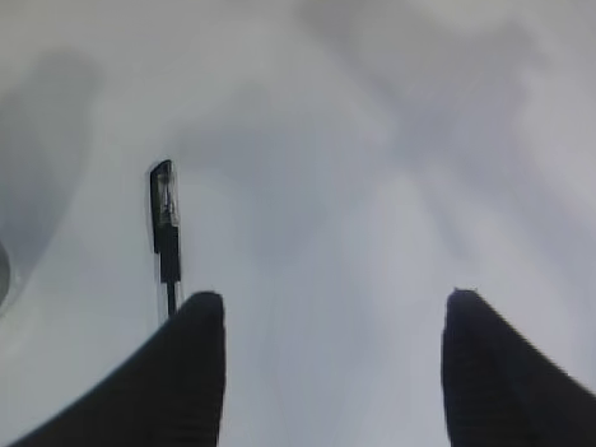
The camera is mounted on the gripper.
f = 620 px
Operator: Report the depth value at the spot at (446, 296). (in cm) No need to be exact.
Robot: 39 centimetres.
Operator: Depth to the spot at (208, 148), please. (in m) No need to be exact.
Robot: 0.37 metres.
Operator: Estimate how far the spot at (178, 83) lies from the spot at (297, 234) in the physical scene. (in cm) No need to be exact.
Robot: 11 centimetres.
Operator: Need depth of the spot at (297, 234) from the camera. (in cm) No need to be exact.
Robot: 37 centimetres.
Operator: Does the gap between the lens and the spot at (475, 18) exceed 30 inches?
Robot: No.
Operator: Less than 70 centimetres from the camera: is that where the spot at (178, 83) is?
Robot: Yes.
